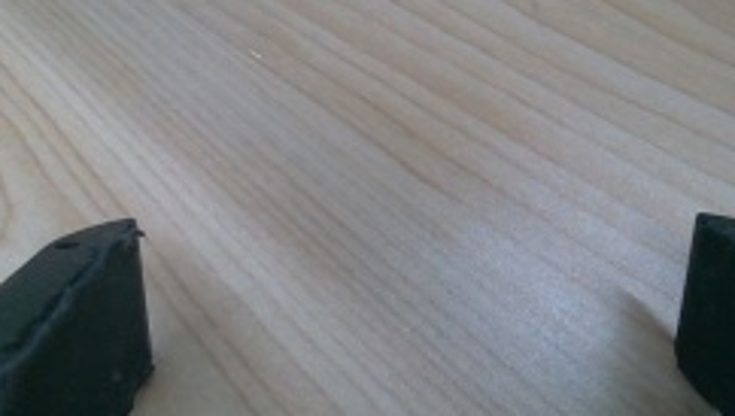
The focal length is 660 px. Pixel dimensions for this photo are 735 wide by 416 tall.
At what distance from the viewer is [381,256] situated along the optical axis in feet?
0.359

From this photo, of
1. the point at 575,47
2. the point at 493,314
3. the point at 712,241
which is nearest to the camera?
the point at 712,241

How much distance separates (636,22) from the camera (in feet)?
0.443

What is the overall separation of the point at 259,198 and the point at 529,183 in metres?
0.047

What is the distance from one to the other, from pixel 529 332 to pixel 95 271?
65 millimetres

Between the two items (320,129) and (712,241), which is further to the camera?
(320,129)

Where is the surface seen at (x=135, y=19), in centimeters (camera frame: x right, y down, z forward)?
(-4.7, -3.8, 13.3)

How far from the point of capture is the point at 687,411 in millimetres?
99

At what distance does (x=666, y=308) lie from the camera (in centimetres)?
10.6

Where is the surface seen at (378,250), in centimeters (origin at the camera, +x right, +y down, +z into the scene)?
(0.2, 0.7, 11.0)

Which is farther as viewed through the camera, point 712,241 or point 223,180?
point 223,180

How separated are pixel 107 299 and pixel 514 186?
0.071 metres

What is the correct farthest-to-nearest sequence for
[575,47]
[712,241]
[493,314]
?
[575,47], [493,314], [712,241]

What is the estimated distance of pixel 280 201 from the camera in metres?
0.114

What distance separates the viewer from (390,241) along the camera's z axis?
0.111 m

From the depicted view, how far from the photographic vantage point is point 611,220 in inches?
4.47

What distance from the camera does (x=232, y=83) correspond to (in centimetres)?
12.6

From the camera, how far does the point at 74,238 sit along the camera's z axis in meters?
0.078

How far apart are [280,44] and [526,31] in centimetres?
5.0

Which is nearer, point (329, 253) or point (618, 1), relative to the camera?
point (329, 253)

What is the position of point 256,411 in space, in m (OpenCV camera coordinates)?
(-0.016, 0.030, 0.097)
